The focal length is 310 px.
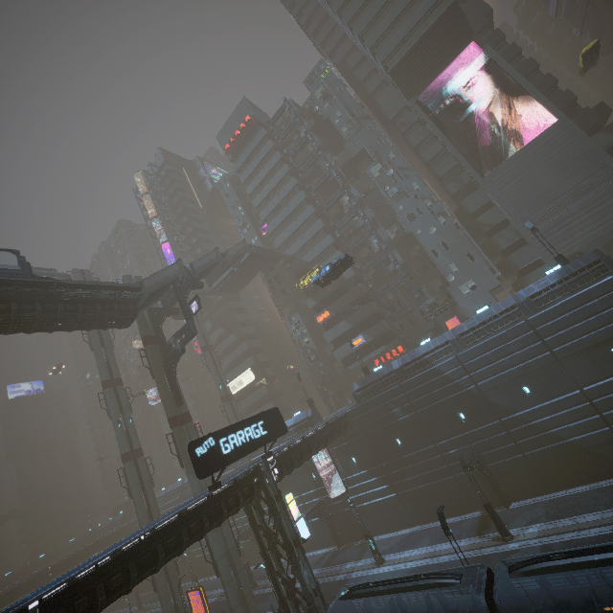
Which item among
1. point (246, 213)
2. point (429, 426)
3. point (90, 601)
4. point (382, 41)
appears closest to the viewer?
point (90, 601)

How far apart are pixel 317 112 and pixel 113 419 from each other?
53097mm

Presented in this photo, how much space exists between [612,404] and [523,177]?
24.2 metres

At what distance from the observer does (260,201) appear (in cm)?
5309

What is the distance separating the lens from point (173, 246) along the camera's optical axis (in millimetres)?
66500

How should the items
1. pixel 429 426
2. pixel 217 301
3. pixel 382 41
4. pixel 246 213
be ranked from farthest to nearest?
pixel 217 301 > pixel 246 213 > pixel 382 41 > pixel 429 426

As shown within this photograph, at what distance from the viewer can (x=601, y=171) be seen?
2992 centimetres

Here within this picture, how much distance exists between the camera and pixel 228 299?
62.3 m

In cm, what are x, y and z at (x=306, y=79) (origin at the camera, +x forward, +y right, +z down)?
(5141, -8, -3799)

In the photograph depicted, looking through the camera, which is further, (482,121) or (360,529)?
(482,121)

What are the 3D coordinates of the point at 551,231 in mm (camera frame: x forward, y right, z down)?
(32094, 25625, -7873)

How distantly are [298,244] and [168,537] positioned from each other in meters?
39.5

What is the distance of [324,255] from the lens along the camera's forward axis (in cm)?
4622

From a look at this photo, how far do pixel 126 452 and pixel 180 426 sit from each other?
35.4 ft

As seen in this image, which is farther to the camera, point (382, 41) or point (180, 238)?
point (180, 238)

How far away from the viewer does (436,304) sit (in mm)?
40719

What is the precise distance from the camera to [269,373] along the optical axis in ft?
189

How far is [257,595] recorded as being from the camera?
106ft

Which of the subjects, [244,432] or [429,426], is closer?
[244,432]

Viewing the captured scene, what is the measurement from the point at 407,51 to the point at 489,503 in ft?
157

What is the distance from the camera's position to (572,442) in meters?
22.6

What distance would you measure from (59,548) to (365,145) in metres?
112

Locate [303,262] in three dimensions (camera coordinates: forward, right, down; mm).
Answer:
(47938, -524, -6816)
